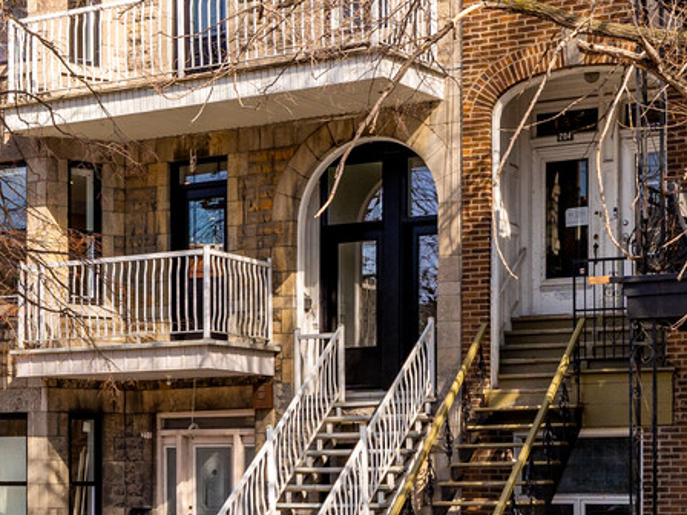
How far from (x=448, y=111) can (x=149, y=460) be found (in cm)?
620

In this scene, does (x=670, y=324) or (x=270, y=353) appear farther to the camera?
(x=270, y=353)

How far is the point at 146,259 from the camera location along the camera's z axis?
66.7 feet

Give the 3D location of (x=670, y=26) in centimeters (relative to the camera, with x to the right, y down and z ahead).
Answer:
(307, -218, 1669)

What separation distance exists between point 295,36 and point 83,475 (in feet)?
22.1

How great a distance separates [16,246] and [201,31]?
3.36m

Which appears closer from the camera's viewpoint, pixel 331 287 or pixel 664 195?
pixel 664 195

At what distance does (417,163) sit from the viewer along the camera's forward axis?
69.0 ft

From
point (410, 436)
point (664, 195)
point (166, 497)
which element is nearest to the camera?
point (664, 195)

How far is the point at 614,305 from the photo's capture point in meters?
19.4

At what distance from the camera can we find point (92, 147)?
2161 cm

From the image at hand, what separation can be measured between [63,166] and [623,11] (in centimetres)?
786

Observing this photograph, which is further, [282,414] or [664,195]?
[282,414]

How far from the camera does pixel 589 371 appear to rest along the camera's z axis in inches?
740

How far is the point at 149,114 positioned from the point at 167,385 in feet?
12.5

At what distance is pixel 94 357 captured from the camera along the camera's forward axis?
67.1 ft

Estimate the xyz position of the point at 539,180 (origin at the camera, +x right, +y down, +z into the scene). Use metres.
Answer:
(2.23, -0.89, 20.31)

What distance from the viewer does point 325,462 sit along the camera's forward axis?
19793mm

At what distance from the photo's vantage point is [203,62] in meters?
20.4

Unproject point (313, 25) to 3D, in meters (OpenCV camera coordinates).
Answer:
(-0.32, -2.50, 18.81)

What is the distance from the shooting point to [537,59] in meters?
19.2

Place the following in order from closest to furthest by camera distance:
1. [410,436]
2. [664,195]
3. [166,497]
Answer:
1. [664,195]
2. [410,436]
3. [166,497]

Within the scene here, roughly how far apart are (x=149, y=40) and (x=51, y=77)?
4.22 feet
